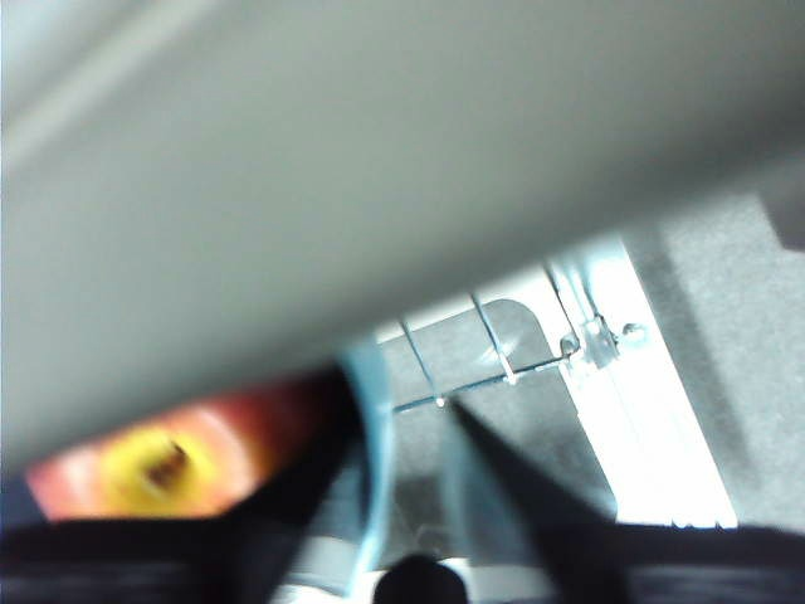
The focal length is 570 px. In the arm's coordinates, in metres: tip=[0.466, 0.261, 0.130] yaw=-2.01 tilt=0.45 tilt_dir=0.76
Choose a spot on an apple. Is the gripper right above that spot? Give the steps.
Apple: at (150, 463)
Where the gripper would land: (518, 314)
Gap right in the image ≈ -0.025 m
Gap up in the image ≈ 0.006 m, after correcting for the viewing angle (in raw pixels, the point is below the landing spot)
Image right, in the arm's axes = (cos(yaw), sin(yaw)) = (cos(-2.01), sin(-2.01)) = (-0.425, -0.905)
Image up, in the arm's axes = (-sin(yaw), cos(yaw)) = (0.905, -0.425)
Move = gap right * image right + gap up * image up = -0.025 * (-0.425, -0.905) + 0.006 * (0.905, -0.425) = (0.016, 0.020) m
New position = tip + move = (0.466, 0.261) + (0.016, 0.020) = (0.482, 0.281) m
Distance to move = sqrt(0.016^2 + 0.020^2) = 0.026 m
Lined up (within 0.02 m)? 0.026 >= 0.02, so no
